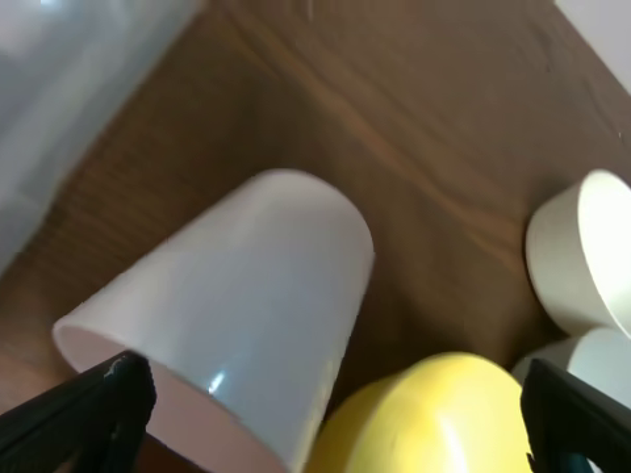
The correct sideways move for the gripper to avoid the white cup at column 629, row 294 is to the left.
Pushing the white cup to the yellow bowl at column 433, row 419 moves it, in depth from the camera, closer
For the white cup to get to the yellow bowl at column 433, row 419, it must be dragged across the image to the left.
